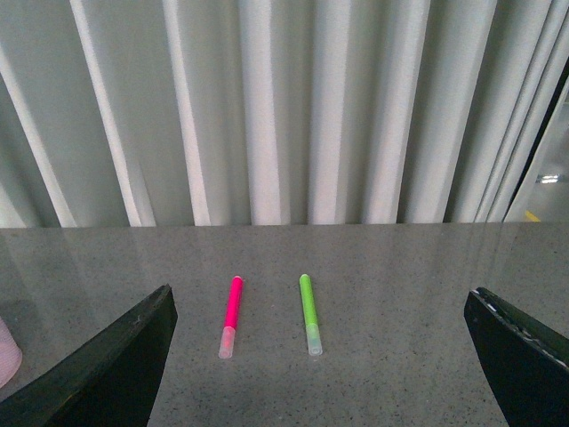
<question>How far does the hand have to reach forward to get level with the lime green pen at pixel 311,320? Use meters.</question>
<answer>0.244 m</answer>
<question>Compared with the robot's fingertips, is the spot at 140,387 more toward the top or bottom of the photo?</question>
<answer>bottom</answer>
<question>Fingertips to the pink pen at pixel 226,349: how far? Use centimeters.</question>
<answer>34.6 cm</answer>
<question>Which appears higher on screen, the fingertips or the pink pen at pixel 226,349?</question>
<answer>the fingertips</answer>
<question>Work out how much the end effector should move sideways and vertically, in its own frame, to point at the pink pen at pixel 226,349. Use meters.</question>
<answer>0.077 m to the left, 0.269 m down</answer>
